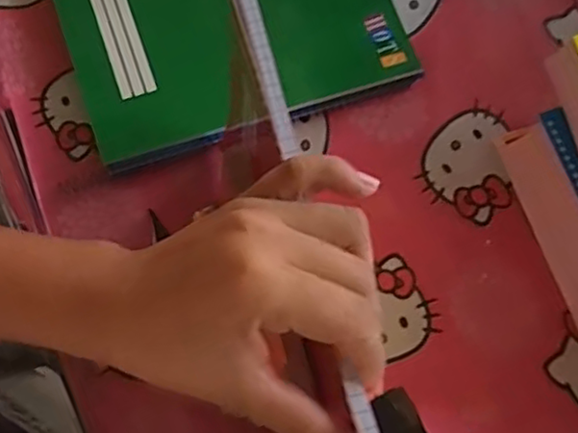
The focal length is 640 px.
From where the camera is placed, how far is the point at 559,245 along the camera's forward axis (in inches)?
19.56

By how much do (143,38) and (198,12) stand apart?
45mm

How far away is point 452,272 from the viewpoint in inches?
19.18

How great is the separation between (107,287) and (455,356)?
0.299m

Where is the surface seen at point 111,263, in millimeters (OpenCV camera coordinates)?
(-72, 19, 250)

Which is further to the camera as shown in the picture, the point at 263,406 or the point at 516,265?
the point at 516,265

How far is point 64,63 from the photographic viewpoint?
489mm

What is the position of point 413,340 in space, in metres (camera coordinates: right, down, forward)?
(0.085, 0.088, 0.467)

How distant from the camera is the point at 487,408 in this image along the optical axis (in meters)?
0.456

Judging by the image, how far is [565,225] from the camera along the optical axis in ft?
1.624

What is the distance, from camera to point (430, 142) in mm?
516

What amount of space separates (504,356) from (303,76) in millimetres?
245

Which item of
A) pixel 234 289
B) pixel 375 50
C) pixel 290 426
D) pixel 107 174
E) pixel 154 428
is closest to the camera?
pixel 234 289

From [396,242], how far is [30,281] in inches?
11.80

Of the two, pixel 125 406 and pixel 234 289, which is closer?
pixel 234 289

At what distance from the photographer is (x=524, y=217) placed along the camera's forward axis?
1.664 feet

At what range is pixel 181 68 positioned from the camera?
477 millimetres

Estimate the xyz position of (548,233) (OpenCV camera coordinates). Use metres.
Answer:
(0.184, 0.014, 0.500)

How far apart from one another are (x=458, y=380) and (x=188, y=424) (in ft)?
0.619

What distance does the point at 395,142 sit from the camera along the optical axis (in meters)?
0.509

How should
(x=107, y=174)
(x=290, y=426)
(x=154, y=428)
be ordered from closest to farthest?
(x=290, y=426), (x=154, y=428), (x=107, y=174)

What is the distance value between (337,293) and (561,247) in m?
0.324
